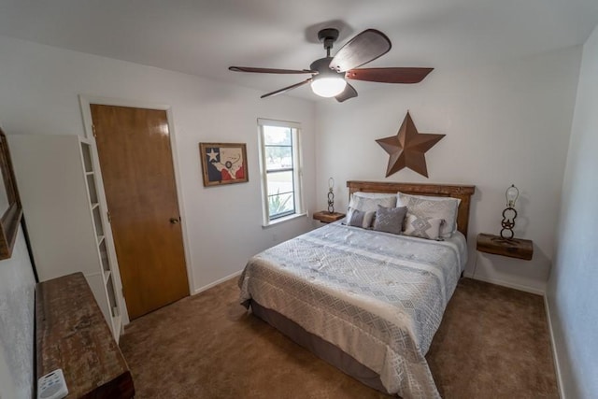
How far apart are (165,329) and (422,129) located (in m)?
3.63

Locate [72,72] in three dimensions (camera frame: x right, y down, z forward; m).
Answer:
(-1.83, -1.02, 2.00)

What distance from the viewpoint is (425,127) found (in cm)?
314

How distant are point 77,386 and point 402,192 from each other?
3.38 m

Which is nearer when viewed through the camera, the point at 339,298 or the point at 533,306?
the point at 339,298

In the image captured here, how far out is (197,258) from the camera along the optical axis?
2928mm

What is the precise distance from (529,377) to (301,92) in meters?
3.67

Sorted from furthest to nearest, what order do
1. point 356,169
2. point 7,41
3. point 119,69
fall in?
point 356,169 → point 119,69 → point 7,41

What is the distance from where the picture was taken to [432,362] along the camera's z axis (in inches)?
73.4

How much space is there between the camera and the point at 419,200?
3027mm

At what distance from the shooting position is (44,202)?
5.49 ft

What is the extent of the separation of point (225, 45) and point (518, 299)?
147 inches

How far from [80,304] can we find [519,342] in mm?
3061

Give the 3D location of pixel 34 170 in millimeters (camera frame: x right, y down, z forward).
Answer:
(-1748, -191, 1637)

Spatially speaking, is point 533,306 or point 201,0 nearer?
point 201,0

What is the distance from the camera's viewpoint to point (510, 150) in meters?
2.66

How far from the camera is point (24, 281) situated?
3.95 ft

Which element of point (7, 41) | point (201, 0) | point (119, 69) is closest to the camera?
point (201, 0)

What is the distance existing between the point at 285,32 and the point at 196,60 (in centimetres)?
96

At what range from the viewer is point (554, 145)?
96.3 inches

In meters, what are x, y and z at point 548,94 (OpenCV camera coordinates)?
(2.44, -1.02, 2.42)

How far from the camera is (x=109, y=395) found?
0.78m

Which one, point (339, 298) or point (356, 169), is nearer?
point (339, 298)
